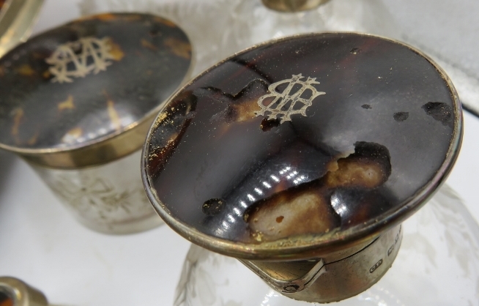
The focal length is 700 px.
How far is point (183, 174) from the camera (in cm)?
11.7
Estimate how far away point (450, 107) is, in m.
0.114
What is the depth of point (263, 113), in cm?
12.2
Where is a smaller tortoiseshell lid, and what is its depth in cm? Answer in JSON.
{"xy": [303, 145], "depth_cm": 11.3}
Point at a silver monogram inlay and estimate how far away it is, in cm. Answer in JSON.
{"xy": [288, 98], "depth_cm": 12.3}
